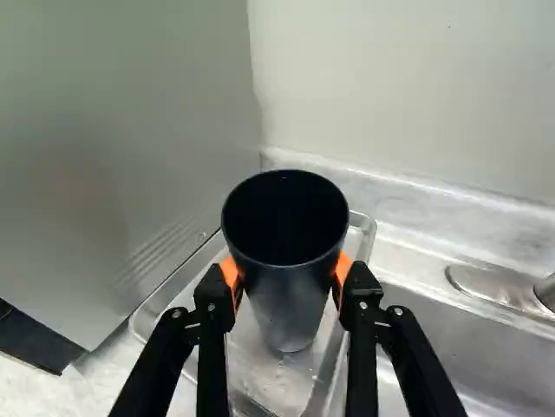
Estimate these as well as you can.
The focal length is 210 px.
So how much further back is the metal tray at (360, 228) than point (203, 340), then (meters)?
around 0.270 m
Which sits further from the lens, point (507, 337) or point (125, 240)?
point (507, 337)
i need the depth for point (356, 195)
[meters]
around 0.390 m
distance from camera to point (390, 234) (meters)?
around 0.381 m
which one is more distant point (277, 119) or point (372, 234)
point (277, 119)
